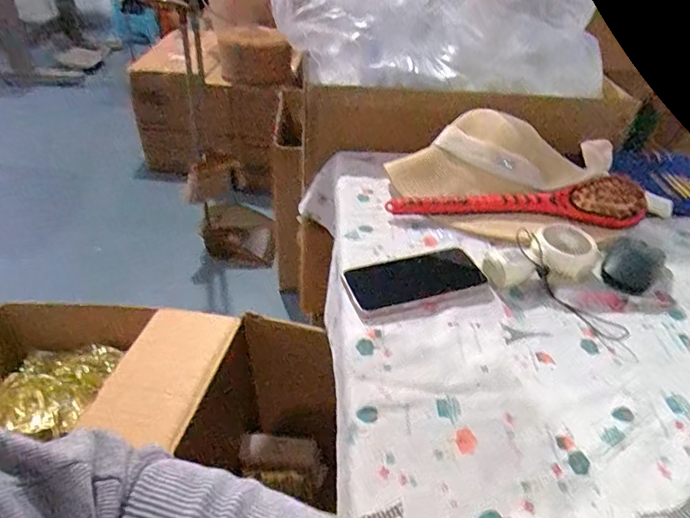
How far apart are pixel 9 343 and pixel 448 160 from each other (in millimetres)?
1154

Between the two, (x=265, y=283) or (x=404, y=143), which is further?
(x=265, y=283)

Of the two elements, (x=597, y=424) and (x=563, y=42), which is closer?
(x=597, y=424)

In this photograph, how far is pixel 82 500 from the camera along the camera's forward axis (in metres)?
0.225

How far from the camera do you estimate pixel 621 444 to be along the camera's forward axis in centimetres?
42.3

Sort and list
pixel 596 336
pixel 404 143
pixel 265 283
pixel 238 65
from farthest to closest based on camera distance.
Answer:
pixel 238 65
pixel 265 283
pixel 404 143
pixel 596 336

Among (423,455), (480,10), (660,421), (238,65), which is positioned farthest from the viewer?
(238,65)

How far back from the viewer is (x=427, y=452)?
405 millimetres

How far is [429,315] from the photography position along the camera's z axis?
0.532 m

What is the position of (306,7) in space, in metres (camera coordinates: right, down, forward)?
(-0.064, -0.416, 0.828)

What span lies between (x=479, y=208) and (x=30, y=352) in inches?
45.22

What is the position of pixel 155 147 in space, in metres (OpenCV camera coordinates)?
(-0.926, -0.545, 2.444)

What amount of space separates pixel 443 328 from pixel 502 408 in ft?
0.337

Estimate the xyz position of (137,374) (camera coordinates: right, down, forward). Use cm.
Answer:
(-36.8, 20.5, 88.9)

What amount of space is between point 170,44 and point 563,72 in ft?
7.481

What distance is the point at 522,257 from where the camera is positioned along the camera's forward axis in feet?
1.843

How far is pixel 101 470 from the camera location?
0.254 meters

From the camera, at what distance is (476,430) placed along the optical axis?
424 mm

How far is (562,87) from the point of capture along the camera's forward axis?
0.838m

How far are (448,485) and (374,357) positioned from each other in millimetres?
138

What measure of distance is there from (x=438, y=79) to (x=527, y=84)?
154mm

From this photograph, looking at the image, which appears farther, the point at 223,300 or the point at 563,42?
the point at 223,300

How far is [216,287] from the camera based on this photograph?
5.848 feet
